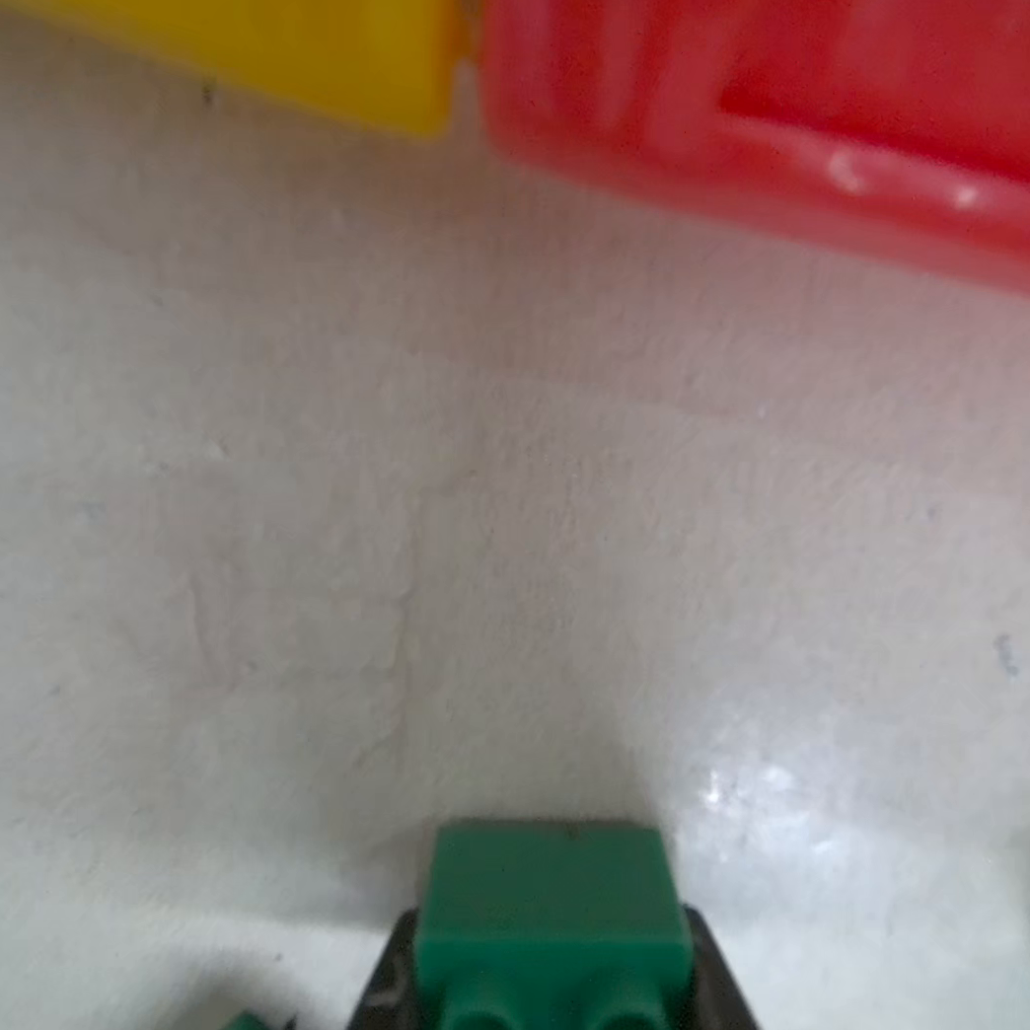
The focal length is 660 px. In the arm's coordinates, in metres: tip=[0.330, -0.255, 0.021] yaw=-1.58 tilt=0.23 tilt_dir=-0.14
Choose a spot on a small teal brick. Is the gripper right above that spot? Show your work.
Small teal brick: pixel (551, 912)
Going straight down, the gripper lands at: (538, 942)
Gap right in the picture ≈ 0.001 m
Gap up in the picture ≈ 0.014 m
Picture right, in the arm's axes = (cos(yaw), sin(yaw)) = (cos(-1.58), sin(-1.58)) = (-0.009, -1.000)
Picture up, in the arm's axes = (-sin(yaw), cos(yaw)) = (1.000, -0.009)
Move = gap right × picture right + gap up × picture up = 0.001 × (-0.009, -1.000) + 0.014 × (1.000, -0.009) = (0.014, -0.001) m
Target = tip + move = (0.330, -0.255) + (0.014, -0.001) = (0.344, -0.256) m
Length of the move = √(0.014² + (-0.001)²) = 0.014 m
Lined up (within 0.02 m)? 0.014 < 0.02, so yes
